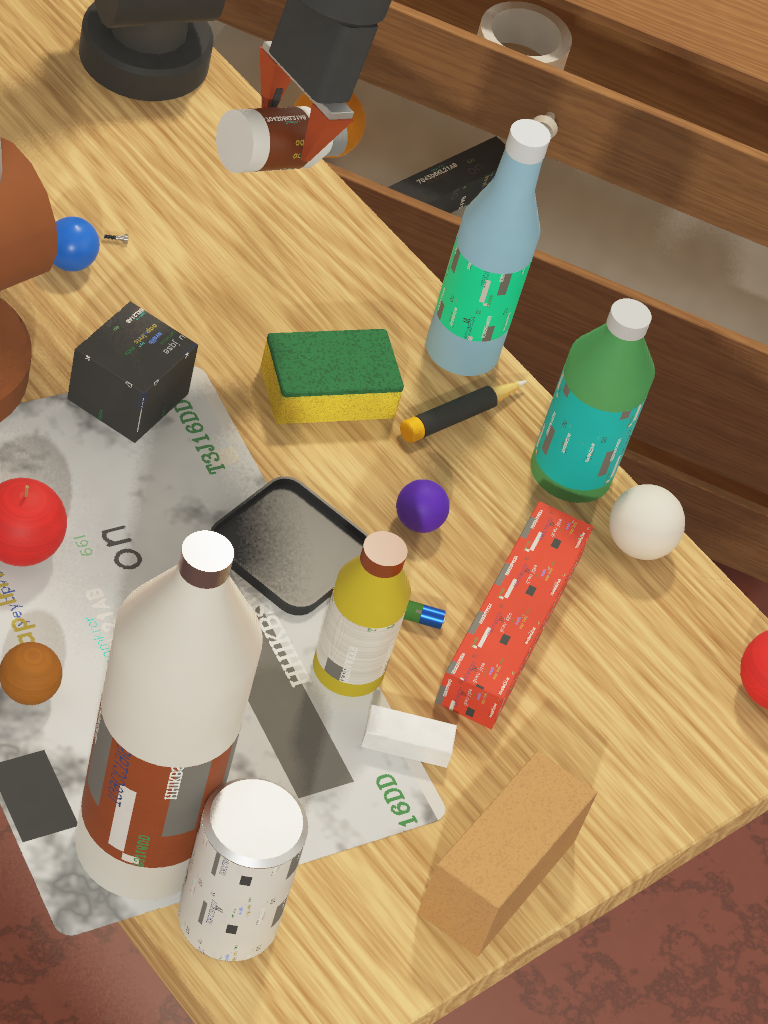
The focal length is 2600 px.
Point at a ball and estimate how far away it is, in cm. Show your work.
Position in the image: (647, 522)
Edge pixels: (609, 522), (684, 522)
Size in the image = 684 − 609 = 75 px
Physical size ≈ 5.6 cm
Distance from the camera = focal length × physical size ÷ size in the image = 2600 × 5.6 ÷ 75 = 194.1 cm
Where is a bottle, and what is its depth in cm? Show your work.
Position in the image: (167, 721)
Edge pixels: (101, 696), (238, 732)
Size in the image = √((238 − 101)² + (732 − 696)²) = 142 px
Physical size ≈ 8.6 cm
Distance from the camera = focal length × physical size ÷ size in the image = 2600 × 8.6 ÷ 142 = 157.5 cm
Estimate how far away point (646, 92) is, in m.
2.790
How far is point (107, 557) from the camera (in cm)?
186.3
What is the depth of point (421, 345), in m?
2.060
